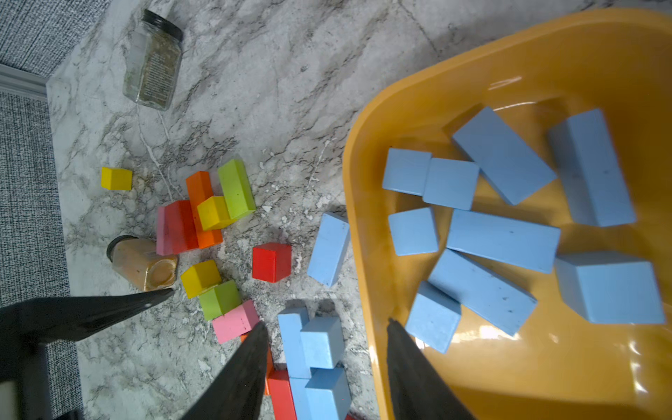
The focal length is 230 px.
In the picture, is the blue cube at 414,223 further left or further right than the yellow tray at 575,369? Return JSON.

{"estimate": "left"}

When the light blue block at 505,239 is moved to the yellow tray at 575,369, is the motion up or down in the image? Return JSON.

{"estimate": "down"}

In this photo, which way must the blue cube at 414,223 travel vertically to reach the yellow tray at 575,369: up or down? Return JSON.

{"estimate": "down"}

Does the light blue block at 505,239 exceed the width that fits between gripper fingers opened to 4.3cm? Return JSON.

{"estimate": false}

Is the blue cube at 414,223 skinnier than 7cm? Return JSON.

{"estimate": true}

